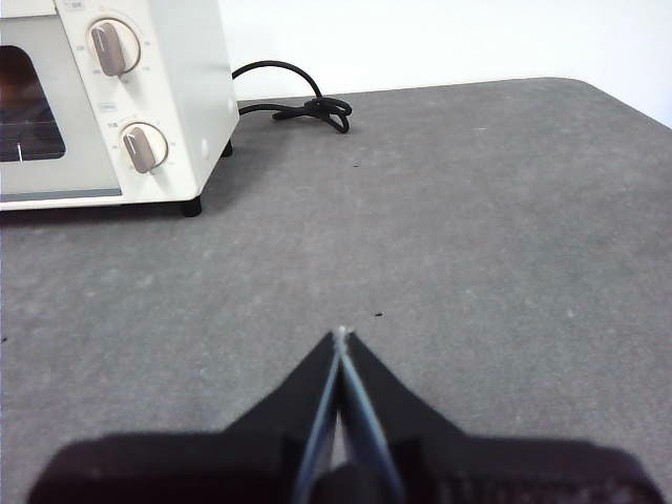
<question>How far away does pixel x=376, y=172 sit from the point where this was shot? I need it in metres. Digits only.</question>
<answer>0.501</answer>
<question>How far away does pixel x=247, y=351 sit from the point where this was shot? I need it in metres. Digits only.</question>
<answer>0.294</answer>
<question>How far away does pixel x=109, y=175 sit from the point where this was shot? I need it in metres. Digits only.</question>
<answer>0.396</answer>
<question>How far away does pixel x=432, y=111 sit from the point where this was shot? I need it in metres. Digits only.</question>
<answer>0.657</answer>
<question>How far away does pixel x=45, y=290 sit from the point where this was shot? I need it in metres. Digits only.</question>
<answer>0.355</answer>
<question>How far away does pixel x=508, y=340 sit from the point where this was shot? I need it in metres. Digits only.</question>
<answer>0.291</answer>
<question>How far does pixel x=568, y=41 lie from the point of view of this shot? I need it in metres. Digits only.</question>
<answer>0.724</answer>
